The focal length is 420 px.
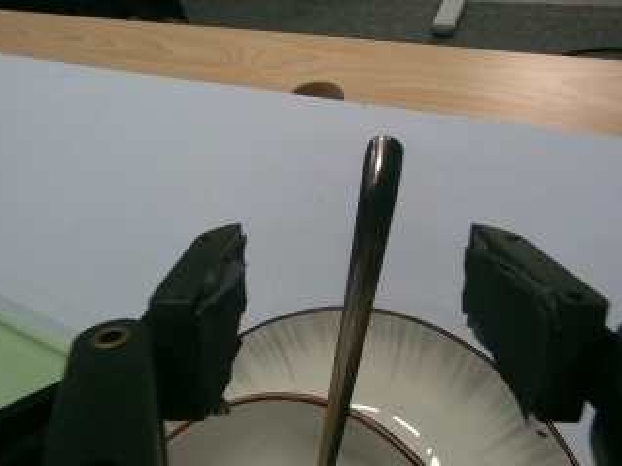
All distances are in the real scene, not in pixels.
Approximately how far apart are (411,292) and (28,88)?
40.6 cm

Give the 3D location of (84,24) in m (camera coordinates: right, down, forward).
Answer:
(-0.261, -0.241, 0.489)

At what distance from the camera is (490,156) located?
0.26 meters

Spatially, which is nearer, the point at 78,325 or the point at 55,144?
the point at 78,325

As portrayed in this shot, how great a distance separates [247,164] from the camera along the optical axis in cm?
29.7

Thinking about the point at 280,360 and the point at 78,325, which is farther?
the point at 78,325

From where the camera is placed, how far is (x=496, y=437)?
16.3 centimetres

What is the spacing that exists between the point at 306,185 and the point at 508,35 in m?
1.25

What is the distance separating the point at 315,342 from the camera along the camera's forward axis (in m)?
0.20

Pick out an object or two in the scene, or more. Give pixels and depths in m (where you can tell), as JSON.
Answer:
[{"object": "smaller dish", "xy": [240, 432], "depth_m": 0.154}, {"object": "spoon", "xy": [358, 292]}]

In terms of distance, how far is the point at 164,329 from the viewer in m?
0.07

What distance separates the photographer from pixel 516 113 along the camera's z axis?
11.73 inches

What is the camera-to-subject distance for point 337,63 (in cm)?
36.5

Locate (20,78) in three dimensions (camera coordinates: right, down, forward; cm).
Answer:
(-28.3, -15.1, 41.4)

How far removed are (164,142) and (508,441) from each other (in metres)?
0.29

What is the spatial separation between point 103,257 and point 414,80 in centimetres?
26.5

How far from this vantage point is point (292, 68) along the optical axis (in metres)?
0.37
